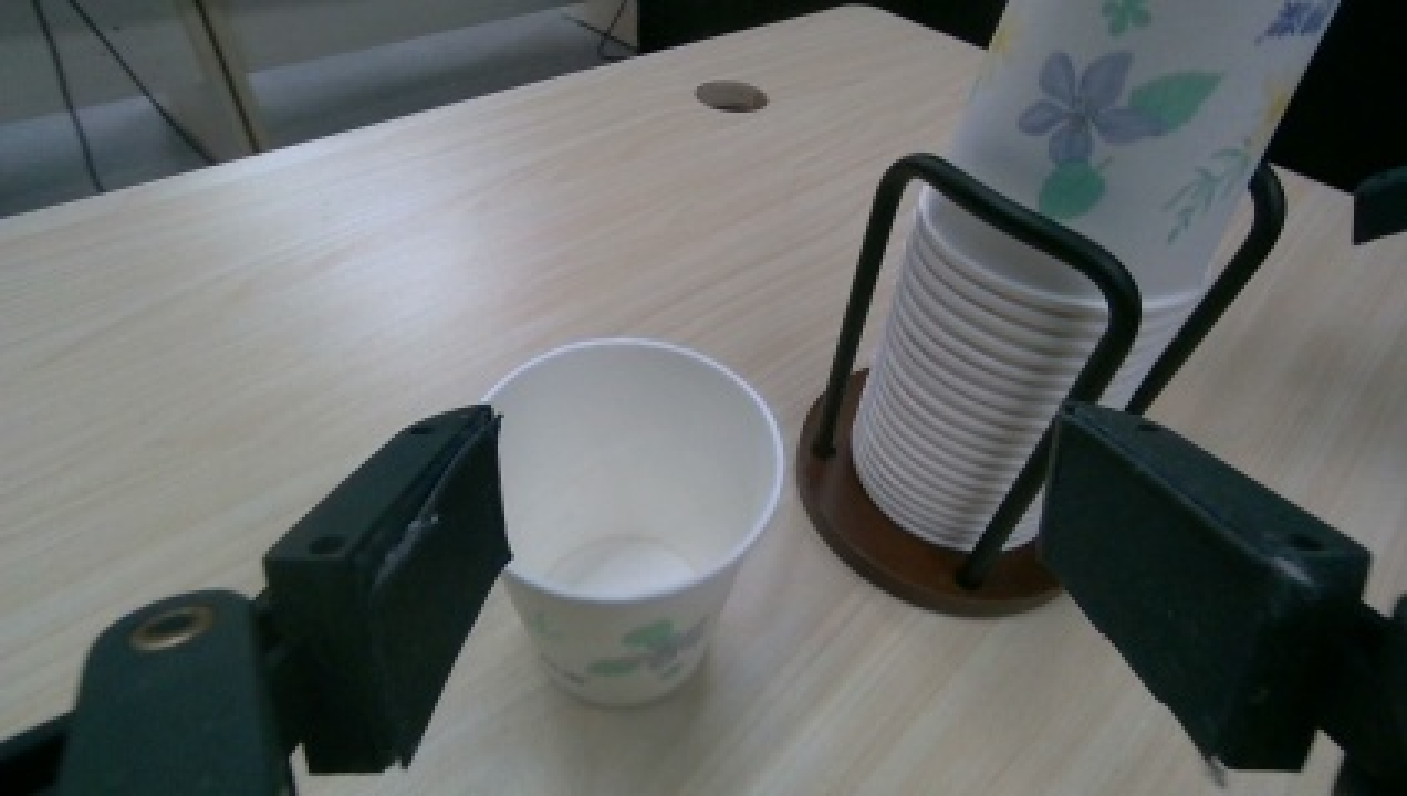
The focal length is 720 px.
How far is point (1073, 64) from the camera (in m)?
0.14
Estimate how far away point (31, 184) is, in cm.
133.4
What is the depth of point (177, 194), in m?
0.35
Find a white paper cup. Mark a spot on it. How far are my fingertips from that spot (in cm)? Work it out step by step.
Where the fingertips would meet: at (765, 446), depth ≈ 11.4 cm
White paper cup: at (642, 459), depth ≈ 20.7 cm
Ahead = object depth - fingertip depth = 20.7 - 11.4 = 9.3 cm
Right of the fingertips ≈ -2.7 cm
Down from the fingertips ≈ 1.0 cm
Straight-line distance = √(ahead² + right² + down²) = √(9.3² + (-2.7)² + 1.0²) = 9.7 cm
